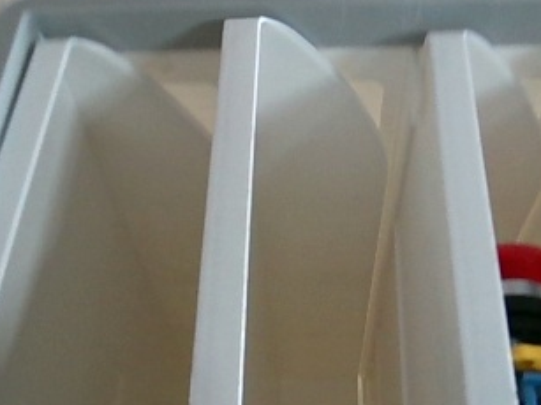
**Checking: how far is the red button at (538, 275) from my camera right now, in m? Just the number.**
0.186

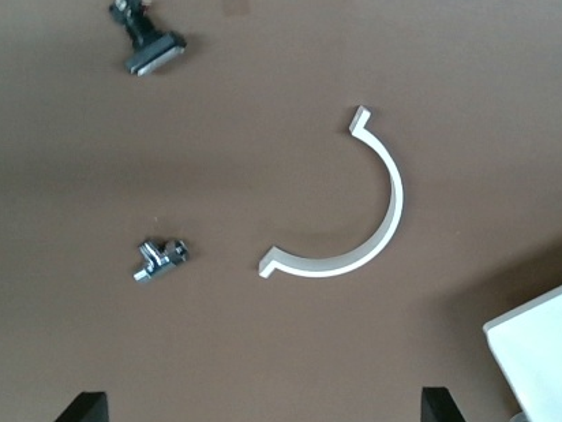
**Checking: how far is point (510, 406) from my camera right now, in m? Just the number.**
0.625

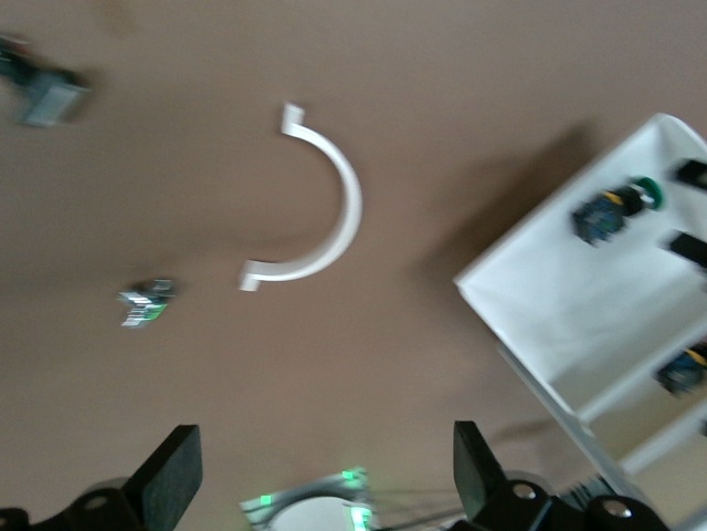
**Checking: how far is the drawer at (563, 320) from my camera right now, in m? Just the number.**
0.513

